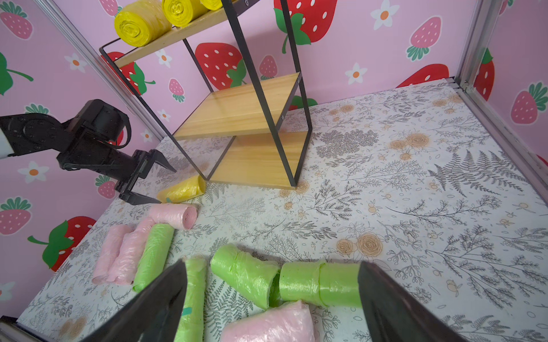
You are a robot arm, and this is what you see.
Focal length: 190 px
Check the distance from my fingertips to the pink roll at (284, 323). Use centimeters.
roughly 22.7 cm
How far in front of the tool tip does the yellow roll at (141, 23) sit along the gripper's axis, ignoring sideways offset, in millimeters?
roughly 310 mm
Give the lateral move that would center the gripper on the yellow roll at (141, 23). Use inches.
left 8.3 in
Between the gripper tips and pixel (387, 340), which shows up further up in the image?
the gripper tips
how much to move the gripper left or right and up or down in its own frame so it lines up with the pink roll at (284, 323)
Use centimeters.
right 1.8 cm; down 21.0 cm
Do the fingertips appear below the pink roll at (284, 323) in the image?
no
